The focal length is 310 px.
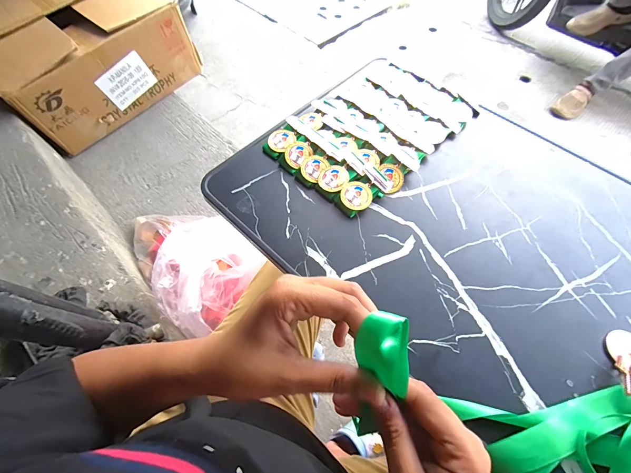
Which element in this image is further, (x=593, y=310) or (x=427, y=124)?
(x=427, y=124)

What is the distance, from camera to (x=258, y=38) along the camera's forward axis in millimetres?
1844

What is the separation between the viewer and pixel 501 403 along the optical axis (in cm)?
28.5

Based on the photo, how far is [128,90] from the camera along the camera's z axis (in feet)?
3.381

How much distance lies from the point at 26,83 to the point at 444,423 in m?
1.197

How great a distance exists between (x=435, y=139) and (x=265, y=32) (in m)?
1.868

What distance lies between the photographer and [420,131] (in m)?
0.441

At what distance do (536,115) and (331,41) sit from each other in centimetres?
121.6

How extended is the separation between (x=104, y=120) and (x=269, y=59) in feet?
3.523

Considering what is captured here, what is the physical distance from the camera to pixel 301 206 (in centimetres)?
39.2

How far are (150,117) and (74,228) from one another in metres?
0.545

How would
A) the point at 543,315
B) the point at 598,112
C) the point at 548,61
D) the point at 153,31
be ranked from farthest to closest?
the point at 548,61, the point at 598,112, the point at 153,31, the point at 543,315

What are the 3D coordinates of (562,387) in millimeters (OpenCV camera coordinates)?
(231, 142, 293)

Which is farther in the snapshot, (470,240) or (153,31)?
(153,31)

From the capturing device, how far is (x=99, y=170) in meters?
1.024

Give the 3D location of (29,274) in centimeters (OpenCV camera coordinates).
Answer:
(-63.2, 8.4, 69.2)

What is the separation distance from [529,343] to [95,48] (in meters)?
1.222

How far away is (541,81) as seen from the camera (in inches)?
69.40

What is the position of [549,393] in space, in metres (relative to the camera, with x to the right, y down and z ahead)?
(0.216, 0.145, 0.290)

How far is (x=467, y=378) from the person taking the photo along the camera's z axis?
297 mm

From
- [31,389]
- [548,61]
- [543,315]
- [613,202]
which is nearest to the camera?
[31,389]

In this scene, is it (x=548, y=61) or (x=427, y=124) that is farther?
(x=548, y=61)

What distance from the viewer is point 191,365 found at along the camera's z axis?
0.221 metres
